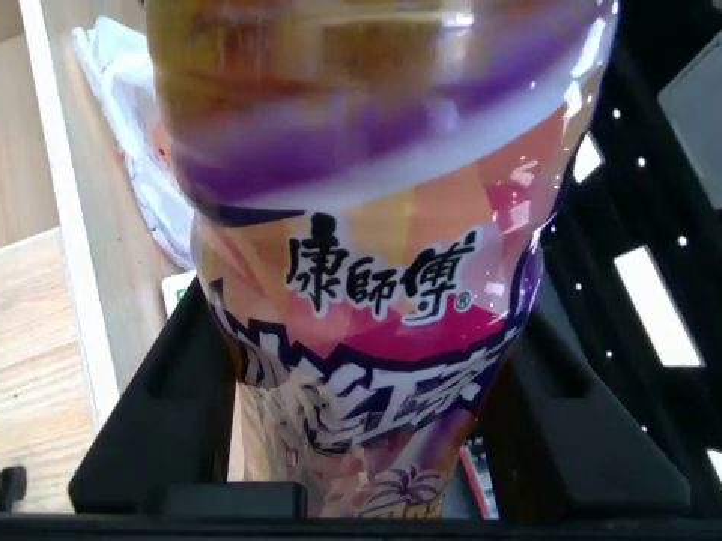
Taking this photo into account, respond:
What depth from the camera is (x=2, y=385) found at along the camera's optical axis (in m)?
0.320

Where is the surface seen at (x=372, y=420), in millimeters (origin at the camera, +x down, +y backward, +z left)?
(25, -83, -2)

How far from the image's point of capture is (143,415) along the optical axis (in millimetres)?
74

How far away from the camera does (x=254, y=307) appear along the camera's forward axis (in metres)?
0.073

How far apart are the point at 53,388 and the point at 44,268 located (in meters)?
0.087

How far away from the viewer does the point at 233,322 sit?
0.079m

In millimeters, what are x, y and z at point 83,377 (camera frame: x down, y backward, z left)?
(72, -315, 185)

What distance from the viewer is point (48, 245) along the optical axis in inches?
13.45

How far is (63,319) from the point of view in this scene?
329 millimetres

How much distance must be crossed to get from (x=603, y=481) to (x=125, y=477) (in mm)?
65

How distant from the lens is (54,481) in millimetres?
303

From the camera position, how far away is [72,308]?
33.2 cm

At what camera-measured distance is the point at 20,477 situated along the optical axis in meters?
0.302

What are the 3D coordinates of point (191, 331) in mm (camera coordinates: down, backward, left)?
(12, -92, 32)
